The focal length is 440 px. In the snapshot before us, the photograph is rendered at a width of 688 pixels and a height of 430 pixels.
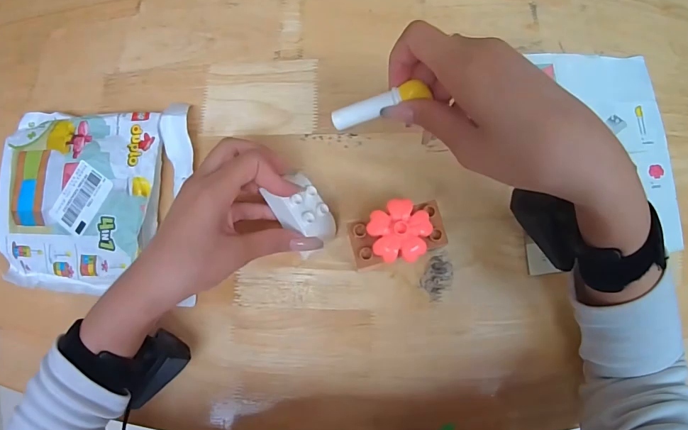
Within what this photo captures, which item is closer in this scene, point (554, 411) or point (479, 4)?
point (554, 411)

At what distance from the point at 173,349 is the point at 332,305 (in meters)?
0.128

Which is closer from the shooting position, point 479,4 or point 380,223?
point 380,223

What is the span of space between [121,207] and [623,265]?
1.209 ft

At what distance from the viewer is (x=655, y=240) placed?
0.192m

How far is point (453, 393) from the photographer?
0.322m

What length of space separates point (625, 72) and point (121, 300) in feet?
1.593

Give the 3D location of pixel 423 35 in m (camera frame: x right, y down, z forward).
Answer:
(0.044, -0.094, 0.215)

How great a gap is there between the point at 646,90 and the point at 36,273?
62.4 cm

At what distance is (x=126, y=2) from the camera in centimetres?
40.4

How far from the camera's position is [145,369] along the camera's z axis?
0.917 ft

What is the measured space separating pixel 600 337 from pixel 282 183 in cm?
24.5

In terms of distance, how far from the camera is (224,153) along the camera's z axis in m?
0.302

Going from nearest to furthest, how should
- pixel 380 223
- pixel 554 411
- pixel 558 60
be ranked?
1. pixel 380 223
2. pixel 554 411
3. pixel 558 60

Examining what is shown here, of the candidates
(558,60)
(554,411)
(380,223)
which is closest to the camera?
(380,223)

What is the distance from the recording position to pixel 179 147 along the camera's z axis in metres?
0.356

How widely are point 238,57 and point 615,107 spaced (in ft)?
1.219

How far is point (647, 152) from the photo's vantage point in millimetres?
350

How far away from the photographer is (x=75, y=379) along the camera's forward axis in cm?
23.1

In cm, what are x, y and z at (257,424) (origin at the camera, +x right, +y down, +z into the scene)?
(-6.6, 17.3, 32.3)

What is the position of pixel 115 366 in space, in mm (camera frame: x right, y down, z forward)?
(-150, 105, 252)

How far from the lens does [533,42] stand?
0.376 meters
